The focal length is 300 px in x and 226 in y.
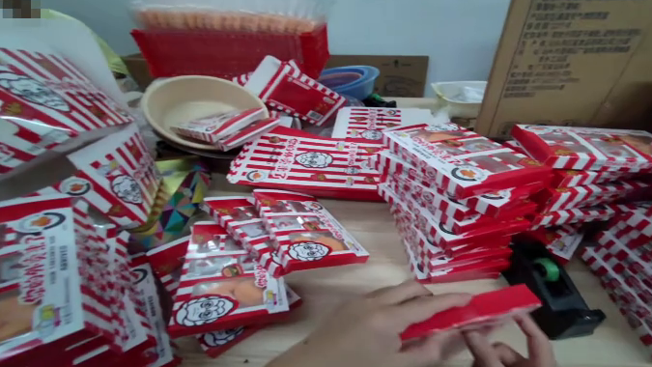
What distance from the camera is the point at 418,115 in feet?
2.66

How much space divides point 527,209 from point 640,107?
0.34m

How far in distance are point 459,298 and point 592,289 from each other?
370 millimetres

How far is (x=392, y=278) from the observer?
0.47 metres

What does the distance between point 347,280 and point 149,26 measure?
899 mm

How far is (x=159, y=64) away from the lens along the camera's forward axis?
0.86 m

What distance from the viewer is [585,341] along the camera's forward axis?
1.149 ft

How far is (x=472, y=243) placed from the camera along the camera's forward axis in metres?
0.38

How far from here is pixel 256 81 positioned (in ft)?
2.57

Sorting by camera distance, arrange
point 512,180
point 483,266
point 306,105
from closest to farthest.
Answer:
point 512,180 → point 483,266 → point 306,105

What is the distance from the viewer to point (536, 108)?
0.46m

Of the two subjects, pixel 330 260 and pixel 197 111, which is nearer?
pixel 330 260

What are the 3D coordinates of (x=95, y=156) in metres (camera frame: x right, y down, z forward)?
(-0.310, -0.050, 0.461)

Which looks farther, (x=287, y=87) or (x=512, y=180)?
(x=287, y=87)

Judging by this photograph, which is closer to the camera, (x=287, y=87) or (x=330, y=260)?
(x=330, y=260)

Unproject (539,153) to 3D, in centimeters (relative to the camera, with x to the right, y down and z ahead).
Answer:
(28.0, -5.3, 36.5)

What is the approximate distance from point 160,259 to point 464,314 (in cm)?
47.4

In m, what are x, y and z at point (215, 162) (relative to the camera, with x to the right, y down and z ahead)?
(-0.252, -0.066, 0.748)

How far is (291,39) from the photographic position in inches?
30.22

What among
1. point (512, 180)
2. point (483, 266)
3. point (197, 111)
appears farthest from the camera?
point (197, 111)

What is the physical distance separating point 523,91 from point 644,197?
0.887ft

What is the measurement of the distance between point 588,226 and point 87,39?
1.73 m

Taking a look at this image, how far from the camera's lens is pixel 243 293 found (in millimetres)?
409
